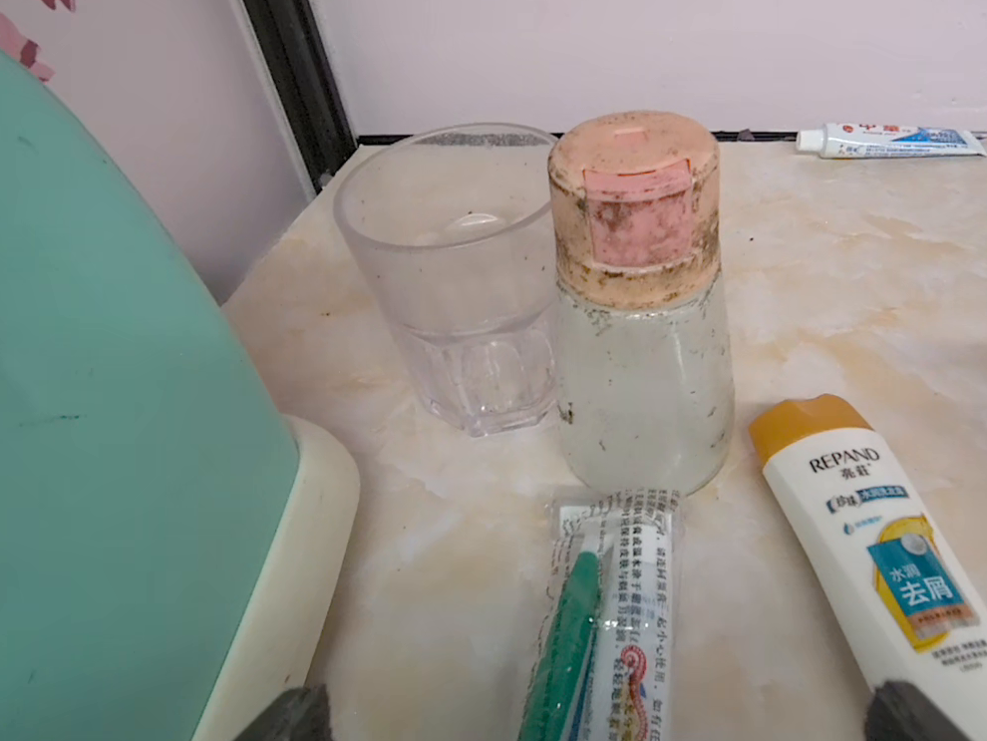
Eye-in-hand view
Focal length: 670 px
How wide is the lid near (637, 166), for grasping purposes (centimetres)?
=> About 4.3 cm
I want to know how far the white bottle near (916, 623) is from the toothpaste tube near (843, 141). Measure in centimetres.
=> About 29.4 cm
